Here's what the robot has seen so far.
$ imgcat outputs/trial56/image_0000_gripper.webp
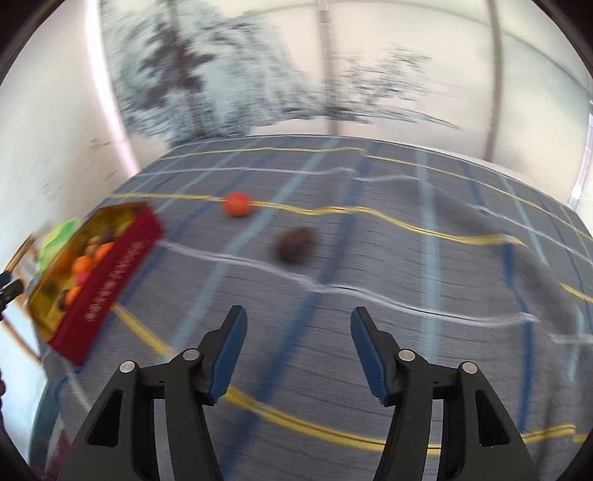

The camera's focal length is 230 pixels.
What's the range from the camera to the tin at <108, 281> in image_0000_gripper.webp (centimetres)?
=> approximately 19.5 centimetres
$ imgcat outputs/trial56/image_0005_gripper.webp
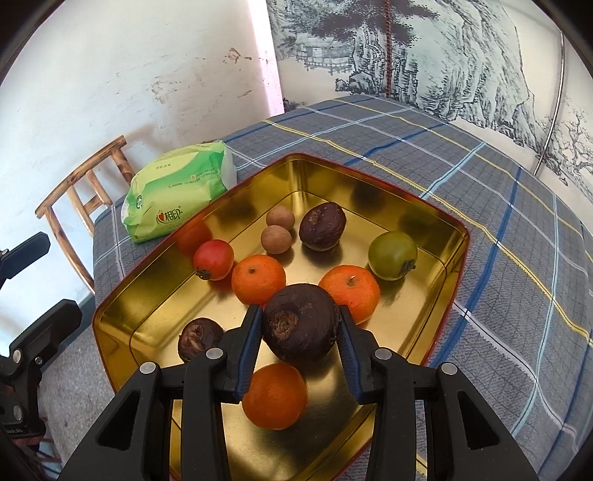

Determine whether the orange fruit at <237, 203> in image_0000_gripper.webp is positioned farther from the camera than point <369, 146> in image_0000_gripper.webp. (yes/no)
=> no
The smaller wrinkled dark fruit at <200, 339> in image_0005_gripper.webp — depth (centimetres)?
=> approximately 12.8 centimetres
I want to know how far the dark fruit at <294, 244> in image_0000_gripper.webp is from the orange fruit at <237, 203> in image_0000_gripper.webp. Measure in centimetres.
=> approximately 11.6 centimetres
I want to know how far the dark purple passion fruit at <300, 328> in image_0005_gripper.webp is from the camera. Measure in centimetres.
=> approximately 9.7 centimetres
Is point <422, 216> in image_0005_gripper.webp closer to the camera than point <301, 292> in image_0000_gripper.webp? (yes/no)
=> yes
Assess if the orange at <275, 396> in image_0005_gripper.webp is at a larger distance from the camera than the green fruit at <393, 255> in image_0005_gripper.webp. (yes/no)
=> no
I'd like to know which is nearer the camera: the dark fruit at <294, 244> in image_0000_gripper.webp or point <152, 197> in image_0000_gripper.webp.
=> the dark fruit at <294, 244> in image_0000_gripper.webp
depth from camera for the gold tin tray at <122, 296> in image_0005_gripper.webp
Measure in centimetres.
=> approximately 13.2 centimetres
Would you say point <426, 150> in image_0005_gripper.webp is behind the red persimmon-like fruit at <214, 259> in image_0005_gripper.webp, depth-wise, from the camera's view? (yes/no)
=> yes
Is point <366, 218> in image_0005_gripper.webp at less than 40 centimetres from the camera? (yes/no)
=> yes
